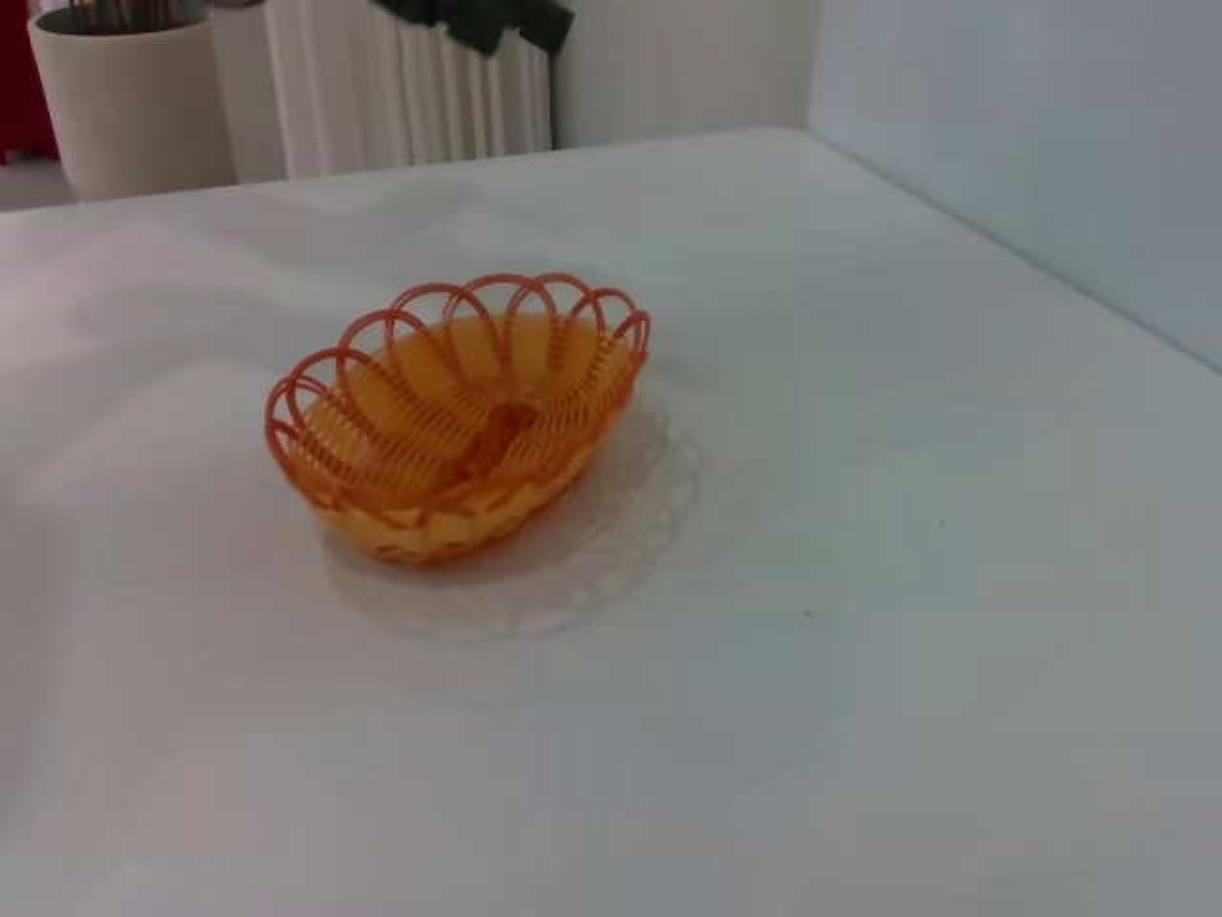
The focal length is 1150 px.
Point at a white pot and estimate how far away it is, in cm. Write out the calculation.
Position in the image: (134, 100)
Opposite edges: (50, 112), (218, 85)
Span in the image = √((218 − 50)² + (112 − 85)²) = 170 px
Actual span ≈ 25.4 cm
Depth = focal length × actual span / span in the image = 1150 × 25.4 / 170 = 171.8 cm
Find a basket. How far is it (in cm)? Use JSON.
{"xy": [426, 438], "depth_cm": 45.4}
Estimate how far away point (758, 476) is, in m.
0.45
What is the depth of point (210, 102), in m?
1.78
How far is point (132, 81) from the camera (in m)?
1.71
